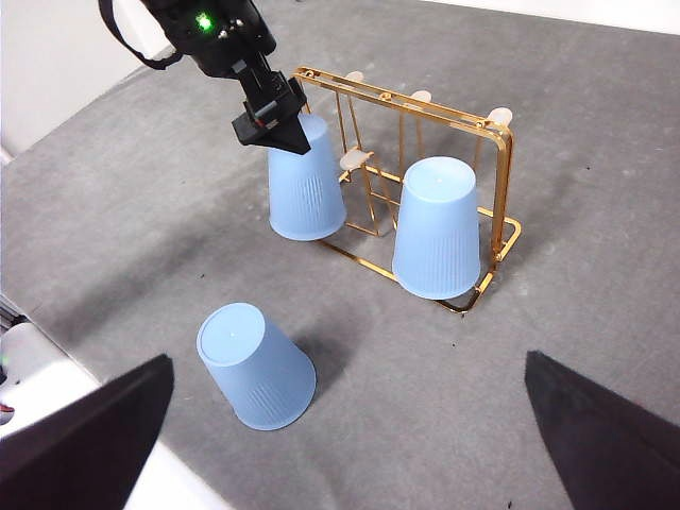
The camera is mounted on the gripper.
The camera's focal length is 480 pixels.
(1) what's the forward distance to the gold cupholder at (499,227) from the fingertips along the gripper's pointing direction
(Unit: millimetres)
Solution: about 306 millimetres
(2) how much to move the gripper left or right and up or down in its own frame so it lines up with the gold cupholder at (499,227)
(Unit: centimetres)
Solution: right by 13.6 centimetres / down by 6.2 centimetres
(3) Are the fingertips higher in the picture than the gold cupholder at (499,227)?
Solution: no
